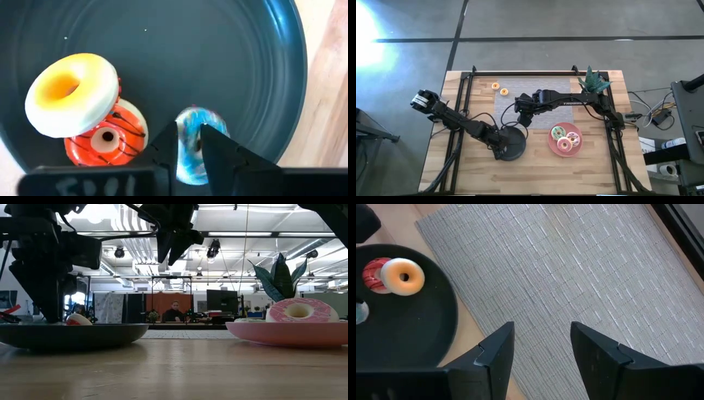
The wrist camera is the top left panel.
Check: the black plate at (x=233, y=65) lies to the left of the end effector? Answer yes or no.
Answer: No.
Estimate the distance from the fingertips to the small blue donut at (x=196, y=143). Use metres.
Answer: About 0.008 m.
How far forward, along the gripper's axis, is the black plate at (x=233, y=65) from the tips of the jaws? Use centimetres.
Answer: About 7.3 cm.
